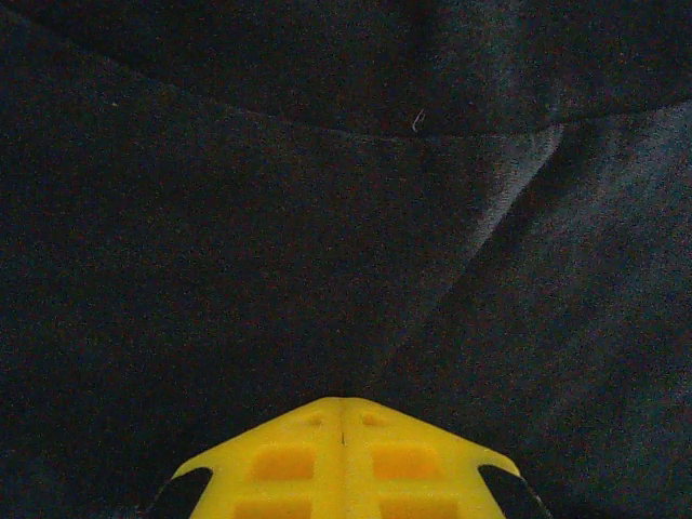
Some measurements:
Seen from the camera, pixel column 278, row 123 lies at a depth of 8.6cm.
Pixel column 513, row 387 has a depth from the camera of 10.8cm.
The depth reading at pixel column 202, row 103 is 8.2cm.
